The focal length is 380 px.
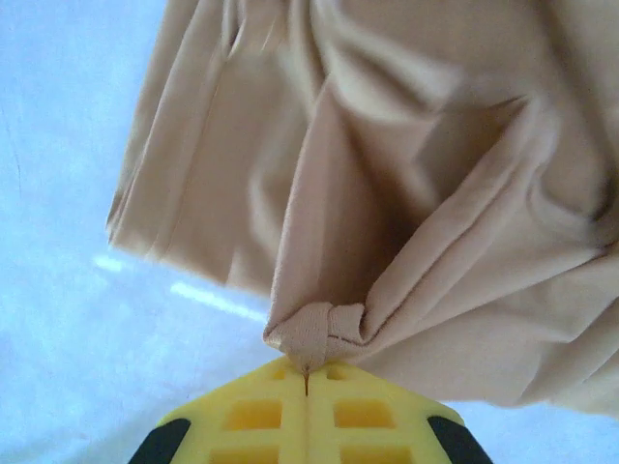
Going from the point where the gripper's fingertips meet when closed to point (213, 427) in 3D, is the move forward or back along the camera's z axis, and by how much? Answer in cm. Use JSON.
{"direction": "back", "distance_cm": 3.2}

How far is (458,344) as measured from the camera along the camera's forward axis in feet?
0.54

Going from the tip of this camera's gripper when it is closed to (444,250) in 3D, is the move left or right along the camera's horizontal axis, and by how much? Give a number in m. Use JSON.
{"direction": "right", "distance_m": 0.045}

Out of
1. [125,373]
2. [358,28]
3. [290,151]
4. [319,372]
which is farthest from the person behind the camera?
[125,373]

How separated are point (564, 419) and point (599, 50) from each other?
207mm

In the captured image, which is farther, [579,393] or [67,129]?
[579,393]

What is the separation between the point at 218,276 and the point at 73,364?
0.08 metres

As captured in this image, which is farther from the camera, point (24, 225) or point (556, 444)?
point (556, 444)

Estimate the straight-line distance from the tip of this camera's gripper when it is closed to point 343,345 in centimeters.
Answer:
1.2

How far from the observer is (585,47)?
144 millimetres

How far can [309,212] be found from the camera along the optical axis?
12.1 cm

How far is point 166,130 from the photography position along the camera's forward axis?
5.65 inches

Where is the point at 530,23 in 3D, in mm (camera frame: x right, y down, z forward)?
(88, -82, 146)

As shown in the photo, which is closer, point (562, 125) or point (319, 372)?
point (319, 372)

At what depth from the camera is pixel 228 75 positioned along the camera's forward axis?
0.14 metres

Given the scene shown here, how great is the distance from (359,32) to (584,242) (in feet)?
0.42

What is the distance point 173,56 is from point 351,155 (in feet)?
0.25

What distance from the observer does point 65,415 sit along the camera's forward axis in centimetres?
17.6

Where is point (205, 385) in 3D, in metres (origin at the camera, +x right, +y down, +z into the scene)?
(-0.048, 0.074, 0.184)

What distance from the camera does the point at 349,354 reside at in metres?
0.10

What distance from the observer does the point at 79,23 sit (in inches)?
5.36

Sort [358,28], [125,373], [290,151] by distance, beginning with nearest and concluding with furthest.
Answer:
[358,28], [290,151], [125,373]

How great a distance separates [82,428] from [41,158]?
0.13 metres

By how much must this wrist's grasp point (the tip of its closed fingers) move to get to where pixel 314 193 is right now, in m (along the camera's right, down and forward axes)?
(0.003, -0.048, 0.031)

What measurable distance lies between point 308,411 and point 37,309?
0.492ft

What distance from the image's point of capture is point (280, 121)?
152mm

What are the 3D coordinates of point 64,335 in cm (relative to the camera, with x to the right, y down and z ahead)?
(-10.6, 4.5, 16.6)
